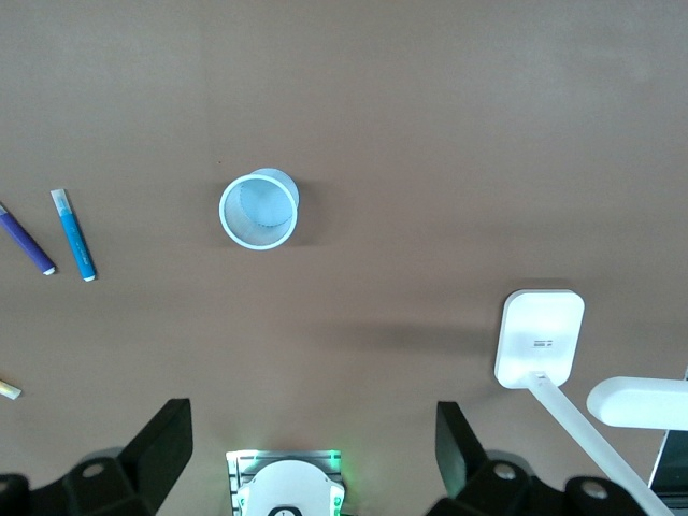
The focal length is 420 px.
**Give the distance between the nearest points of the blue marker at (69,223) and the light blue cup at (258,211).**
22.8 centimeters

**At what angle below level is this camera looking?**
72 degrees

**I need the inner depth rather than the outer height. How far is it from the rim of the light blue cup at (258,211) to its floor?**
9.1 centimeters

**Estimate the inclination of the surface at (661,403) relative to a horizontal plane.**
10 degrees

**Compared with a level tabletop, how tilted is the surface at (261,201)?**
1 degree

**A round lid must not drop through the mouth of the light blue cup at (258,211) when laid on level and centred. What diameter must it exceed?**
8.2 centimeters

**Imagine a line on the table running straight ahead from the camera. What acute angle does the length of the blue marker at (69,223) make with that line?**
7 degrees

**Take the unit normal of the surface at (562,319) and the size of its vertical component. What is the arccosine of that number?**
2 degrees

